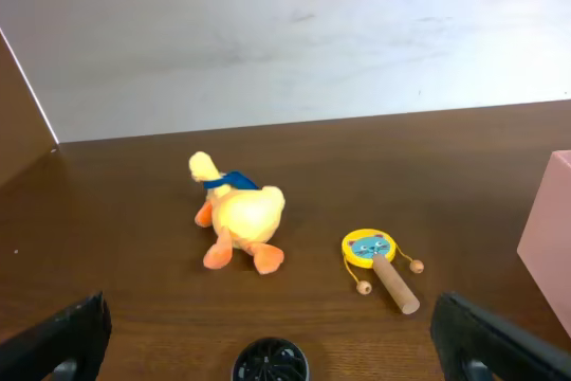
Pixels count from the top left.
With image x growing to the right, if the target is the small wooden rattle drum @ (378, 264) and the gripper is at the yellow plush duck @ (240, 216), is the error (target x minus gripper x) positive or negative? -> positive
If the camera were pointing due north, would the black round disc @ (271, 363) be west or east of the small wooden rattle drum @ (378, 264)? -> west
